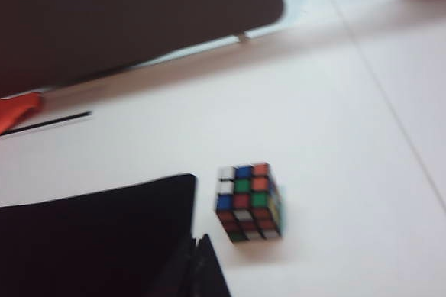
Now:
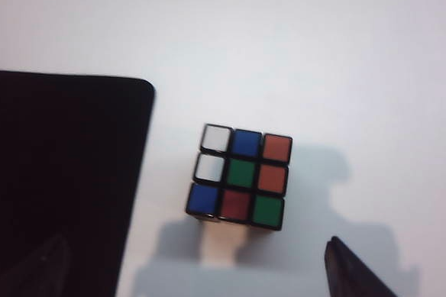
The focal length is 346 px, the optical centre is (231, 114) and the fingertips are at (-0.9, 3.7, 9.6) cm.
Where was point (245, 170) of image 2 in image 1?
[244, 183]
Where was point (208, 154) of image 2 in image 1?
[223, 181]
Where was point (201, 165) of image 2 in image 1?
[221, 187]
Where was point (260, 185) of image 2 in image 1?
[252, 188]
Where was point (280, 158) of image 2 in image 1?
[263, 173]
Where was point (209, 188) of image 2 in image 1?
[226, 196]
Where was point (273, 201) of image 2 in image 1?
[261, 194]
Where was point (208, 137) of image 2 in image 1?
[222, 174]
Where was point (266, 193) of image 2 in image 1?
[257, 191]
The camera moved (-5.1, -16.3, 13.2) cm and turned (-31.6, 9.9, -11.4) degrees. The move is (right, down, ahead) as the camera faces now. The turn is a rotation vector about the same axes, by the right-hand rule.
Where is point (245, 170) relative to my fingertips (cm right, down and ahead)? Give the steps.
In image 1: (244, 183)
Lens distortion: small
Without the rotation = (244, 183) rotated by (31.6, -9.9, 11.4) degrees = (187, -19)
Shift in y = -19 - 170 = -189 px
Pixels from centre = -19 - 114 = -133 px
Depth = (focal length · move down - pixels from centre · move ahead) / shift = (346 · (-16.3) - (-133) · 13.2) / (-189) = (-5639.8 - (-1755.6)) / (-189) = -3884.2 / (-189) = 20.6 cm
Right of the camera = (x - centre x) · depth / focal length = (245 - 231) · 20.6 / 346 = 0.8 cm
Down from the camera = (y - centre y) · depth / focal length = (170 - 114) · 20.6 / 346 = 3.3 cm
From the fingertips = (right, down, depth) - fingertips = (0.8, 3.3, 20.6) - (-0.9, 3.7, 9.6) = (1.7, -0.4, 11.0) cm
Would closing now pinch that exact spot? no
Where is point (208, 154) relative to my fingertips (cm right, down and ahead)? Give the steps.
In image 1: (223, 181)
Lens distortion: small
Without the rotation = (223, 181) rotated by (31.6, -9.9, 11.4) degrees = (165, -26)
Shift in y = -26 - 154 = -180 px
Pixels from centre = -26 - 114 = -140 px
Depth = (focal length · move down - pixels from centre · move ahead) / shift = (346 · (-16.3) - (-140) · 13.2) / (-180) = (-5639.8 - (-1848)) / (-180) = -3791.8 / (-180) = 21.1 cm
Right of the camera = (x - centre x) · depth / focal length = (208 - 231) · 21.1 / 346 = -1.4 cm
Down from the camera = (y - centre y) · depth / focal length = (154 - 114) · 21.1 / 346 = 2.4 cm
From the fingertips = (right, down, depth) - fingertips = (-1.4, 2.4, 21.1) - (-0.9, 3.7, 9.6) = (-0.5, -1.3, 11.5) cm
Would closing now pinch that exact spot? no
